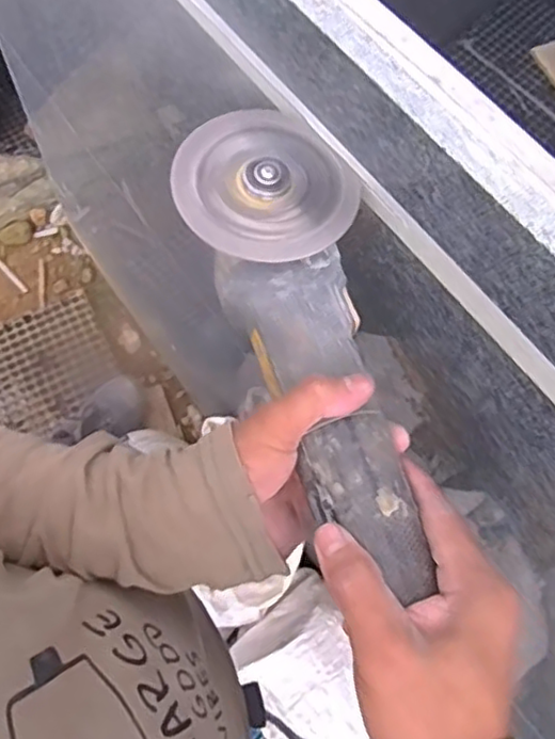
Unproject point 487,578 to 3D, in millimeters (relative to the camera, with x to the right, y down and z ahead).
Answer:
(92, 90, 315)

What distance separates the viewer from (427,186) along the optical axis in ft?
1.114

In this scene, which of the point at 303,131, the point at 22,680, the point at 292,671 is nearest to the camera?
the point at 22,680

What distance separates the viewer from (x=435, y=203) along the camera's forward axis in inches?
13.50

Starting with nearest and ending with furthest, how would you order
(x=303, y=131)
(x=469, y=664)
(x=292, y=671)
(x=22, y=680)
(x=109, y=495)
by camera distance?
(x=22, y=680) → (x=469, y=664) → (x=109, y=495) → (x=303, y=131) → (x=292, y=671)

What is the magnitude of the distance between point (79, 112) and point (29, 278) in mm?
510

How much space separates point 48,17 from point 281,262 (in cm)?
178.8

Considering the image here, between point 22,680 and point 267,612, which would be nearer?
point 22,680

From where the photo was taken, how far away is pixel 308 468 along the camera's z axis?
0.354 meters

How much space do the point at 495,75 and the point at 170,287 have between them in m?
0.937

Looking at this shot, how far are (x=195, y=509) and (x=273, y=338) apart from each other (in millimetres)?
99

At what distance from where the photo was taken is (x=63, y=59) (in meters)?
1.806

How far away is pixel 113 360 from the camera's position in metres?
1.589

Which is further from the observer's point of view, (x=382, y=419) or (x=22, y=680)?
(x=382, y=419)

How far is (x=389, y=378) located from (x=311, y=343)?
108.0 centimetres

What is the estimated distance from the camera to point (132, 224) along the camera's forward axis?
5.557 feet

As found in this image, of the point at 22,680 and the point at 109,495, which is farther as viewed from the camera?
the point at 109,495

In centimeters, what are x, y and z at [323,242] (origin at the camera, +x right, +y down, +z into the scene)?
(2.5, -7.2, 37.0)

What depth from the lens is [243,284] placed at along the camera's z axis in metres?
0.382

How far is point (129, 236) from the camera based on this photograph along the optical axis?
5.529ft

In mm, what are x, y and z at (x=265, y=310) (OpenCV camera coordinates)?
(-7, -35, 384)

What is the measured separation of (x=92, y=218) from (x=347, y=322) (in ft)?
4.809

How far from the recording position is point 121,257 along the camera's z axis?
166.7cm
